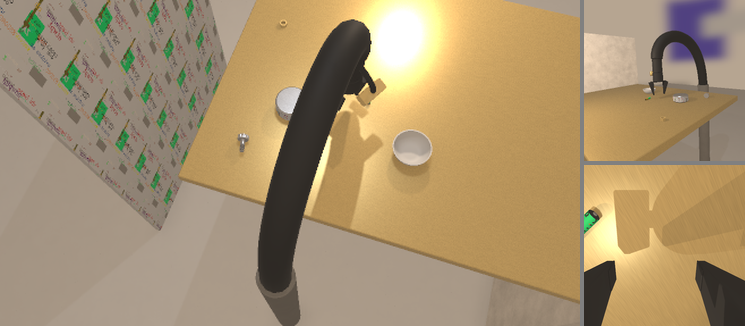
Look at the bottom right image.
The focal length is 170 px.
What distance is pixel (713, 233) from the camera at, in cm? 14.7 cm
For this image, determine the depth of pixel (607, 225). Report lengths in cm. 14.0 cm
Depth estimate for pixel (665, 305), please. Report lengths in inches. 6.8 in
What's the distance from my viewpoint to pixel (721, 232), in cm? 14.7 cm
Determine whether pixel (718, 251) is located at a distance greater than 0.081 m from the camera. yep
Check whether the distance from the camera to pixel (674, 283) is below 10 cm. nope
